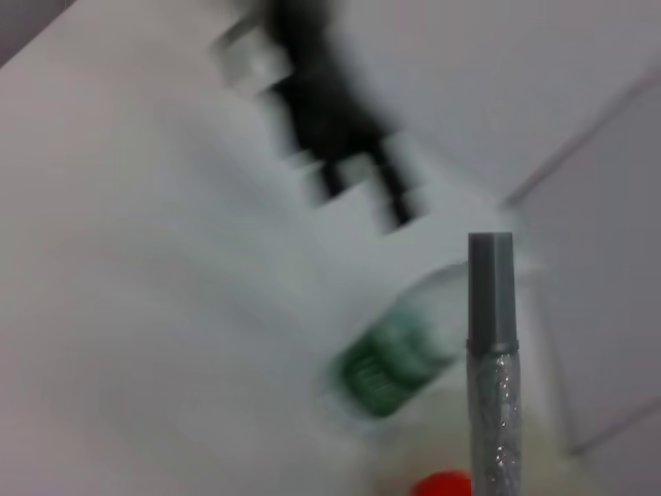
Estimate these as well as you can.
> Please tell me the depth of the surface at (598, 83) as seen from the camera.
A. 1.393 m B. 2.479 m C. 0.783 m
C
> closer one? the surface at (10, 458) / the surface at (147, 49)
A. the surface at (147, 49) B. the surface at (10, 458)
B
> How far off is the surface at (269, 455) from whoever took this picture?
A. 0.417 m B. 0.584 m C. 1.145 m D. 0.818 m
A
